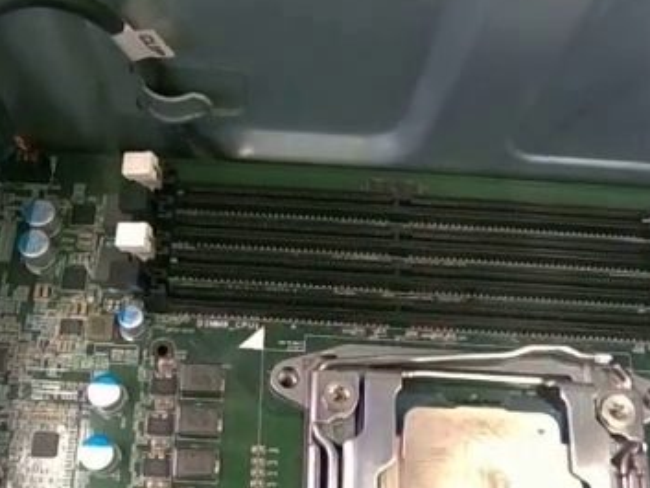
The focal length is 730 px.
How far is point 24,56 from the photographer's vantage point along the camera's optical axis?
0.553ft

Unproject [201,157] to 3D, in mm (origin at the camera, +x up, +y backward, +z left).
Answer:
(24, -206, 35)

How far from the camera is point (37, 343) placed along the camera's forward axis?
7.04 inches

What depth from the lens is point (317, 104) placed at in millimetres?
195

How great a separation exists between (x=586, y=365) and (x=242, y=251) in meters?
0.093

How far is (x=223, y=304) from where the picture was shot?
0.187 metres

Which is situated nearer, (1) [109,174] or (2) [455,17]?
(2) [455,17]

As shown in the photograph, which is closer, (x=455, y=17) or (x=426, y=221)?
(x=455, y=17)

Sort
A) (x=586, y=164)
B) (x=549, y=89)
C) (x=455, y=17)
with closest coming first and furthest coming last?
(x=455, y=17)
(x=549, y=89)
(x=586, y=164)

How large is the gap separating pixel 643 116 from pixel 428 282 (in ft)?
0.219

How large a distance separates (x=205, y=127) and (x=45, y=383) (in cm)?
8.1

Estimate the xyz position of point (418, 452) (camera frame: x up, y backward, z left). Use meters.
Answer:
(-0.050, -0.173, -0.022)

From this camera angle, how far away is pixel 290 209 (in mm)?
200

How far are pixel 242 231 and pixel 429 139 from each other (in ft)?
0.185

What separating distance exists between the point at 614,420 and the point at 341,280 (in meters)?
0.076

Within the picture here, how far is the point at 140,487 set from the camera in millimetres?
167

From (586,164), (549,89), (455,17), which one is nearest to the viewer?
(455,17)

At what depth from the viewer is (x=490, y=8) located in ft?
0.528

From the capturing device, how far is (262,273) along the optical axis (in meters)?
0.192

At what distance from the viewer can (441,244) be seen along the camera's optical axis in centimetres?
20.2

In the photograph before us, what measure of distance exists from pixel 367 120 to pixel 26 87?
8.8 cm

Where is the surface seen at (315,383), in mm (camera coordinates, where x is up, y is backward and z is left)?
(-35, -180, 2)

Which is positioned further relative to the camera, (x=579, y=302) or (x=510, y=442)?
(x=579, y=302)
